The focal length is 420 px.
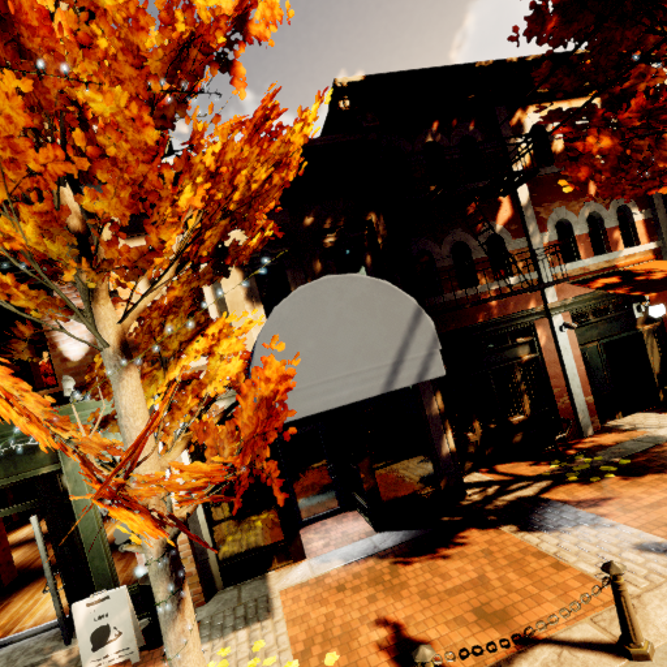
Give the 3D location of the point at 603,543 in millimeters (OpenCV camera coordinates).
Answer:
(3722, 2913, 5616)

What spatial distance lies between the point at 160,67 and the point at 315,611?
22.1 ft

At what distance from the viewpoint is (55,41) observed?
9.50 ft

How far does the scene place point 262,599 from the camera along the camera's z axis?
6369 mm

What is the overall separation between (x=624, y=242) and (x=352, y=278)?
1082 cm

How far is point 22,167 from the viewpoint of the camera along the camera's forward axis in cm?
293

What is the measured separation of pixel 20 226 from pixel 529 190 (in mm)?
11023

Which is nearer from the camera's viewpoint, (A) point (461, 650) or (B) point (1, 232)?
(B) point (1, 232)

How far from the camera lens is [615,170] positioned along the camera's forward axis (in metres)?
6.24

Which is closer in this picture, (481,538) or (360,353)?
(360,353)

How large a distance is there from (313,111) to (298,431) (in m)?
6.67

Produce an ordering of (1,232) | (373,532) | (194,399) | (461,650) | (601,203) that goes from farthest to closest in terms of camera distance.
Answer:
(601,203) → (373,532) → (194,399) → (461,650) → (1,232)

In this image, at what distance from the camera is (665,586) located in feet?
14.9

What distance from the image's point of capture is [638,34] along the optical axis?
6.97 metres

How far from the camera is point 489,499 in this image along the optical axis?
7987mm

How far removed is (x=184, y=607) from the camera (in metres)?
3.78

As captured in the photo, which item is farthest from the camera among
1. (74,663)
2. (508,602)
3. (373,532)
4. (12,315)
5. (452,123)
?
(12,315)

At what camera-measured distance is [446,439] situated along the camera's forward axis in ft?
27.7

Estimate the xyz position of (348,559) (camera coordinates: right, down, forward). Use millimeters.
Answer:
(261, 3960, 6996)

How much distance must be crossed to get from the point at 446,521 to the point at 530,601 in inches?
105

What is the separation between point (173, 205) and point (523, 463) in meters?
9.30

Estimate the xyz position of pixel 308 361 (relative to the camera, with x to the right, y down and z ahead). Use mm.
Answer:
(-248, 285, 4021)

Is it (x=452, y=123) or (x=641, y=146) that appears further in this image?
(x=452, y=123)
